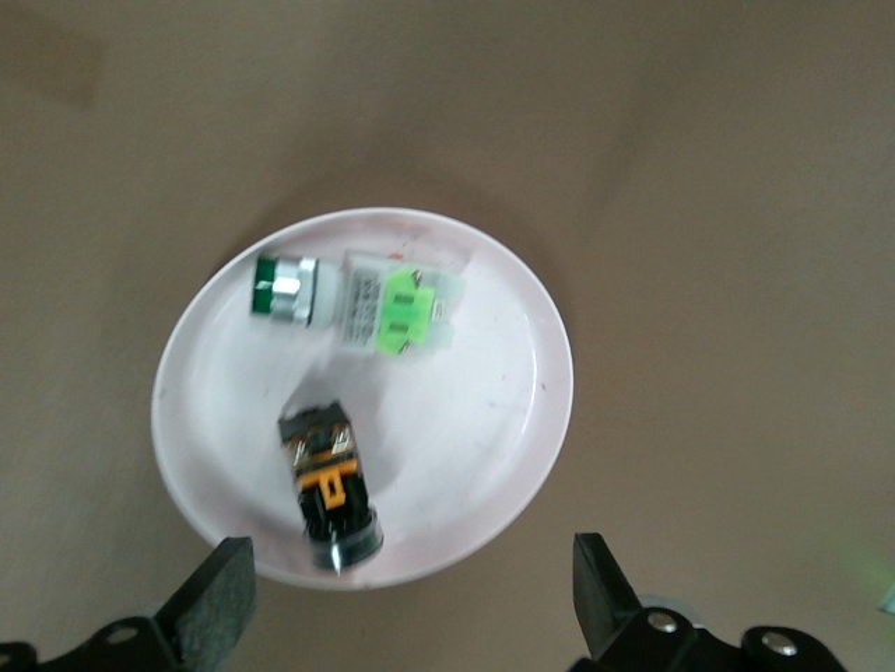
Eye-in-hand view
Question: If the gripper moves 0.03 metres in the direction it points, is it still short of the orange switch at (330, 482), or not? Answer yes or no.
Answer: yes

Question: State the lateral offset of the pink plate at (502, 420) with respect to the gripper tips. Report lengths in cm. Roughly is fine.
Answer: 4 centimetres right

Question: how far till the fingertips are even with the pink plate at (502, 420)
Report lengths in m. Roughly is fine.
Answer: 0.12 metres

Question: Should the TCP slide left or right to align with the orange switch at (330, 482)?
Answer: left

